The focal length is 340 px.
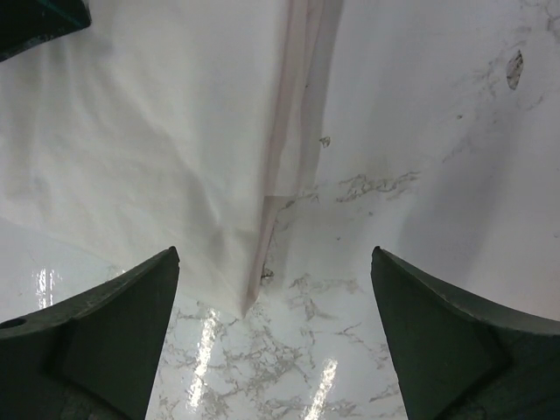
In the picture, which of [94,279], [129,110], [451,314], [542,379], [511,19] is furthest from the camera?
[94,279]

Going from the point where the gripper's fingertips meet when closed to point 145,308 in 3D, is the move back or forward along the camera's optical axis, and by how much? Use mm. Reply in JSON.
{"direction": "back", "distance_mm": 36}

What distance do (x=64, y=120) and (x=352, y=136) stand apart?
0.155 metres

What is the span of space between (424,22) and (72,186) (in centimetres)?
19.6

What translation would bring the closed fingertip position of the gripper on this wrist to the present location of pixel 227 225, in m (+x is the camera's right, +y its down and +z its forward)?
(-0.024, -0.013, 0.024)

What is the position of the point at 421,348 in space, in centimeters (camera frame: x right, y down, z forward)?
(4.2, 4.1, 10.0)

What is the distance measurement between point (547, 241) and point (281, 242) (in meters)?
0.123

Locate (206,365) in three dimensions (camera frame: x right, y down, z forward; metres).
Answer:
(-0.048, 0.104, 0.230)

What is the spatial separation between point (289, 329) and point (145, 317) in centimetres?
10.8

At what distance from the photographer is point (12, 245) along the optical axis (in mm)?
255

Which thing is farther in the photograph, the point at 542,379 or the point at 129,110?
the point at 129,110

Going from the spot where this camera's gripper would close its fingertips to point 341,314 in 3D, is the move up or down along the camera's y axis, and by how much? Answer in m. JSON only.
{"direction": "down", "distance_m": 0.037}

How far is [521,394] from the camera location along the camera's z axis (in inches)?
2.39

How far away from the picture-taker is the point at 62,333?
0.232 ft

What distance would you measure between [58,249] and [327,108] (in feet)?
0.694

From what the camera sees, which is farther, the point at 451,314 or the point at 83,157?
the point at 83,157

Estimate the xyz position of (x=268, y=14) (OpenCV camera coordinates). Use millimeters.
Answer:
(-4, -84, 145)

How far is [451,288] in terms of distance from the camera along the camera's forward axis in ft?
0.329

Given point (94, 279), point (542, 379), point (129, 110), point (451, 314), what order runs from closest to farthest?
point (542, 379), point (451, 314), point (129, 110), point (94, 279)

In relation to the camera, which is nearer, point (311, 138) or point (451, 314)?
point (451, 314)

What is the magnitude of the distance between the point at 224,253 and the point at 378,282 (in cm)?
7.6

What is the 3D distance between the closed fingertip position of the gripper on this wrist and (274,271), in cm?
4.7

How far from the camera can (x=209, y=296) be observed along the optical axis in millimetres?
180

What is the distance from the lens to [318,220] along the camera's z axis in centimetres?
17.8

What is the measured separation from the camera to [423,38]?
141 mm

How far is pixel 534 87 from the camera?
0.442 feet

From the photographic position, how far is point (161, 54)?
16.1 cm
